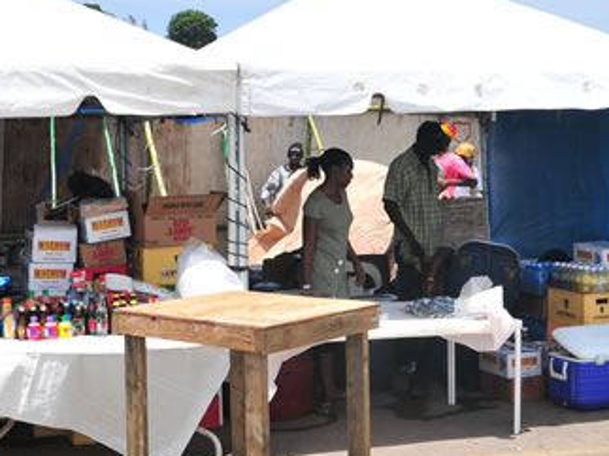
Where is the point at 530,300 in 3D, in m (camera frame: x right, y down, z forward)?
(1.79, 0.57, 9.04)

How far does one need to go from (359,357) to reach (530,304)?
3562 millimetres

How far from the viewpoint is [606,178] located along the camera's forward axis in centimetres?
967

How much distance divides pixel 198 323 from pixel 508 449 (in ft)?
9.66

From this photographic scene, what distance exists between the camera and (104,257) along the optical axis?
7.50 m

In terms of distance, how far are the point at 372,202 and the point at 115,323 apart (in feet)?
40.5

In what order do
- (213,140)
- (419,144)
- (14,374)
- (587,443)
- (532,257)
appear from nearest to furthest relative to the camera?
1. (14,374)
2. (587,443)
3. (419,144)
4. (532,257)
5. (213,140)

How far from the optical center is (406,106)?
753 cm

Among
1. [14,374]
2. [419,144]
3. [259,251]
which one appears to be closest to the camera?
[14,374]

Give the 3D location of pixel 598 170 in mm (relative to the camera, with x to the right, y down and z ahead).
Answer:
(2535, -497, 9821)

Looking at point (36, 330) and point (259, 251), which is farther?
point (259, 251)

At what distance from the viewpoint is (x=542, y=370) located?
8708 mm

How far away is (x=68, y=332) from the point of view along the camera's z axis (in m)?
6.66

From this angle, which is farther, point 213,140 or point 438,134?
point 213,140

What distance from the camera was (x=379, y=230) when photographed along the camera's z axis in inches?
665

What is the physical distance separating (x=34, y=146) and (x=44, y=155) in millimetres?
179

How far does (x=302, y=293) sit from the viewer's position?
26.8 ft

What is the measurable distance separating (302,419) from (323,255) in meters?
1.19

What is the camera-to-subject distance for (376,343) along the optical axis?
911 centimetres

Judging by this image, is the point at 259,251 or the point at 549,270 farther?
the point at 259,251

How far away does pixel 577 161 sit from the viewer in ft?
33.3

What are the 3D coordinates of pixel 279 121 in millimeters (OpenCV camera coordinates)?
(-438, -1913, 20464)

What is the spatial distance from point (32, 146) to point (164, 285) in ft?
27.2
